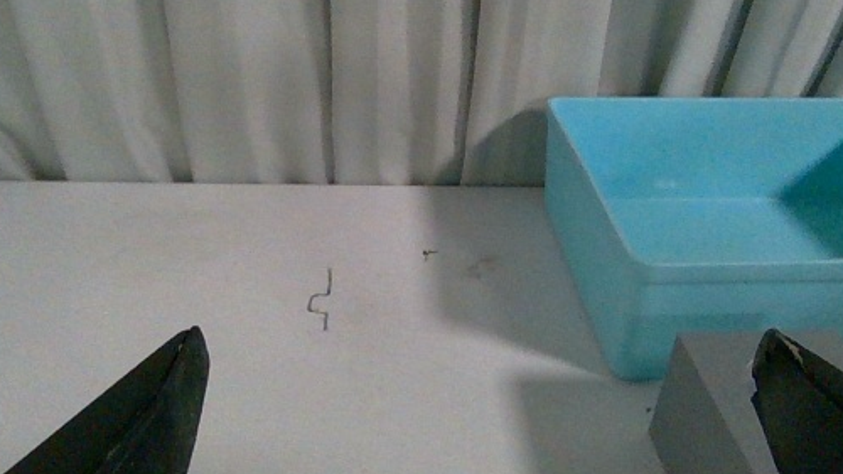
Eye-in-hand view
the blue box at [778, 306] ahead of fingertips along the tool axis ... 232 mm
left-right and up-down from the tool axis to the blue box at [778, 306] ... right: 212 mm and down: 185 mm
